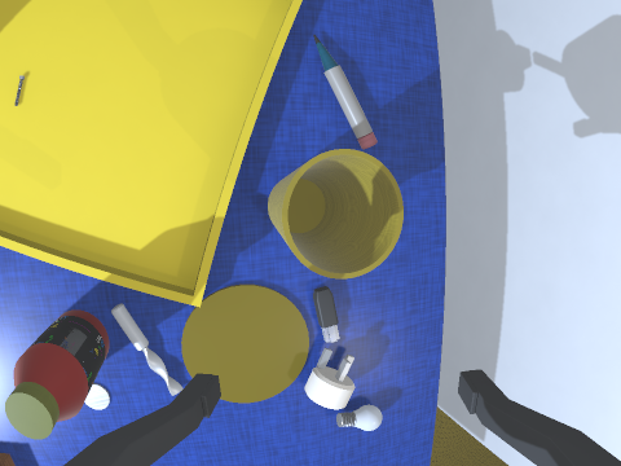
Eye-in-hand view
[request] I need to know if the bottle seen at (x=57, y=373) is closer than 4 inches to the camera.
A) No
B) Yes
[reply] A
[request] How far from the camera would you say the cup seen at (x=339, y=212) is?
A) 10.6 inches
B) 5.2 inches
[reply] A
[request] Please identify which of the surface at (x=384, y=241) and the bulb seen at (x=361, y=418) is nearest the camera.
A) the surface at (x=384, y=241)
B) the bulb seen at (x=361, y=418)
[reply] A
[request] Estimate the camera's range to the coaster seen at (x=246, y=342).
A) 4.3 inches
B) 7.0 inches
C) 2.6 inches
D) 11.3 inches
[reply] D
[request] Of the charger seen at (x=330, y=382) and the surface at (x=532, y=196), is the latter farther from the camera?
A) No
B) Yes
[reply] B
[request] The plug seen at (x=326, y=313) is how far from the camera?
A) 11.6 inches
B) 1.5 inches
C) 5.9 inches
D) 3.0 inches
[reply] A
[request] How far does the marker seen at (x=346, y=97) lie from the point of view of this shot?
A) 6.4 inches
B) 11.0 inches
[reply] B
[request] As seen in the photo, which lies farther from the camera: the surface at (x=377, y=348) or the surface at (x=114, y=140)?
A) the surface at (x=377, y=348)
B) the surface at (x=114, y=140)
[reply] A
